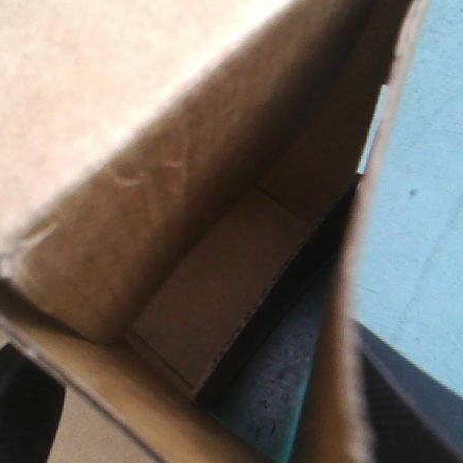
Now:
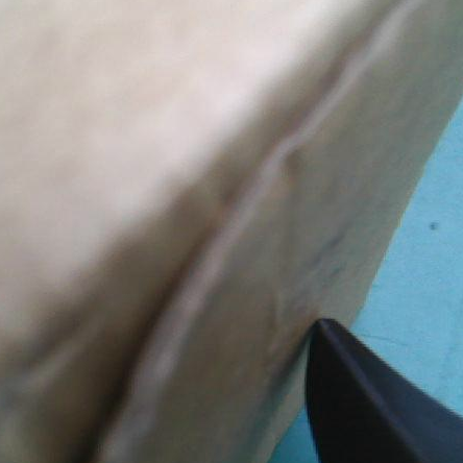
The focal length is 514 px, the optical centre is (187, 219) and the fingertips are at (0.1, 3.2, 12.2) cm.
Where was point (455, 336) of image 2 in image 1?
[417, 288]
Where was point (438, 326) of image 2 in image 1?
[404, 279]
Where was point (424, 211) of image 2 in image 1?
[407, 178]
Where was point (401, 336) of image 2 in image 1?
[371, 284]
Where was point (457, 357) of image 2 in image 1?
[417, 306]
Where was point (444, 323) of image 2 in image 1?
[410, 277]
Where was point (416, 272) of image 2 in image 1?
[392, 231]
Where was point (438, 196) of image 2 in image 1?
[421, 166]
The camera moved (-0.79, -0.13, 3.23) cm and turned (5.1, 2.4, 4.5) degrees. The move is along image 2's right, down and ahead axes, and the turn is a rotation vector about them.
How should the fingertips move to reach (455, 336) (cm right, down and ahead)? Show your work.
Same point in image 1: (417, 288)
Lens distortion: small
Without the rotation = (417, 288) rotated by (-5.1, -2.4, -4.5) degrees = (401, 316)
Disparity in x = 401 − 455 = -54 px
Pixels from centre = 401 − 187 = 214 px
Depth = (focal length × move right − pixels from centre × move ahead) ÷ disparity = (514 × (-0.79) − 214 × 3.23) ÷ (-54) = (-406.06 − 691.22) ÷ (-54) = -1097.28 ÷ (-54) = 20.3 cm
Right of the camera = (x − centre x) × depth ÷ focal length = (455 − 187) × 20.3 ÷ 514 = 10.6 cm
Down from the camera = (y − centre y) × depth ÷ focal length = (336 − 219) × 20.3 ÷ 514 = 4.6 cm
Offset = (right, down, depth) − fingertips = (10.6, 4.6, 20.3) − (0.1, 3.2, 12.2) = (10.5, 1.4, 8.1) cm
Between the fingers? no
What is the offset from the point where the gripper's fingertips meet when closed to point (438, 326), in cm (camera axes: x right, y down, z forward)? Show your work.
Same point in image 1: (404, 279)
Lens distortion: small
Without the rotation = (404, 279) rotated by (-5.1, -2.4, -4.5) degrees = (387, 308)
Disparity in x = 387 − 438 = -51 px
Pixels from centre = 387 − 187 = 200 px
Depth = (focal length × move right − pixels from centre × move ahead) ÷ disparity = (514 × (-0.79) − 200 × 3.23) ÷ (-51) = (-406.06 − 646) ÷ (-51) = -1052.06 ÷ (-51) = 20.6 cm
Right of the camera ≈ 9.9 cm
Down from the camera ≈ 4.3 cm
Offset = (right, down, depth) − fingertips = (9.9, 4.3, 20.6) − (0.1, 3.2, 12.2) = (9.8, 1.1, 8.4) cm
Between the fingers? no
